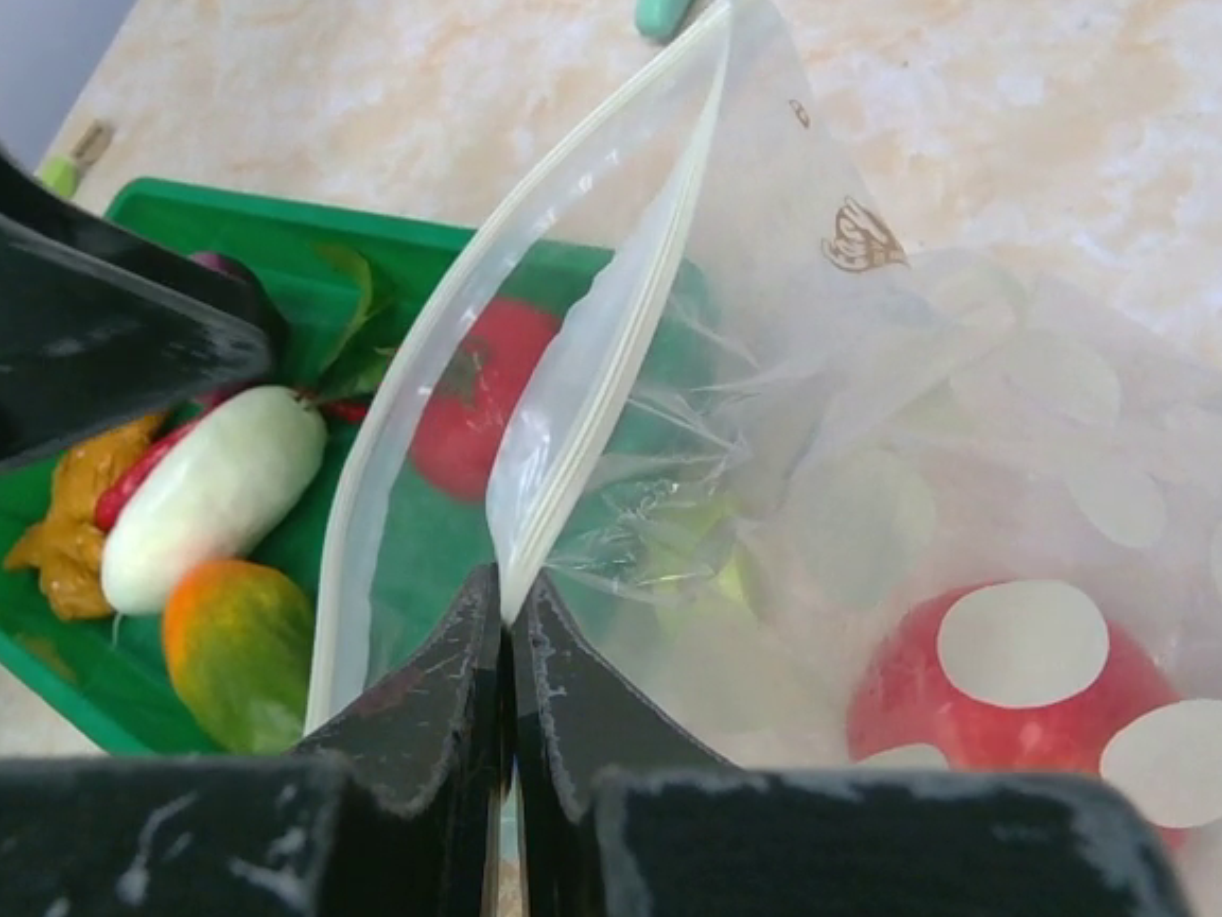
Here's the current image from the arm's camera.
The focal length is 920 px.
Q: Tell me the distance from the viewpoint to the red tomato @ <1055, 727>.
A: Around 252 mm.
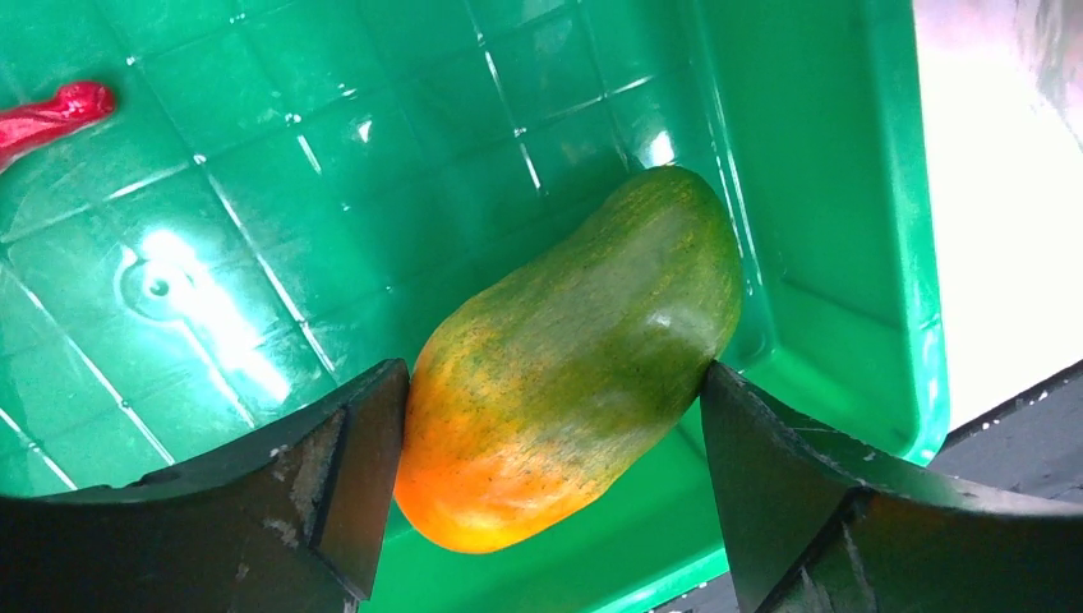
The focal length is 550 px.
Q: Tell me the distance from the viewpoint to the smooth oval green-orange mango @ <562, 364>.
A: Around 121 mm.
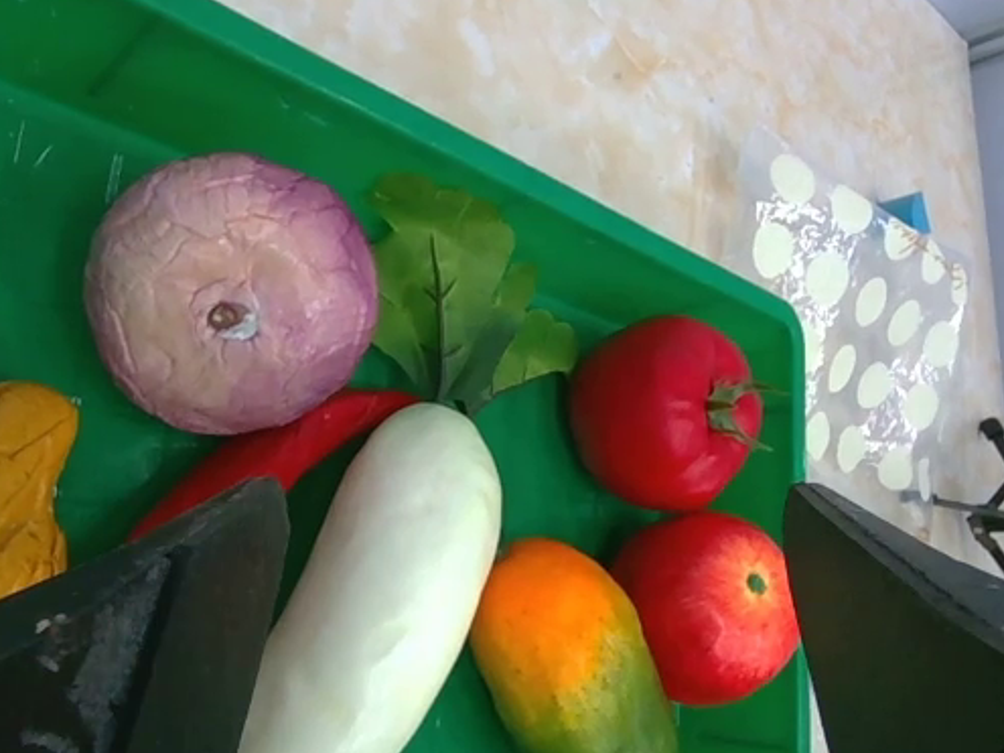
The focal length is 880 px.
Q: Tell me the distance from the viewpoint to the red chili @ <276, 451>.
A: Around 254 mm.
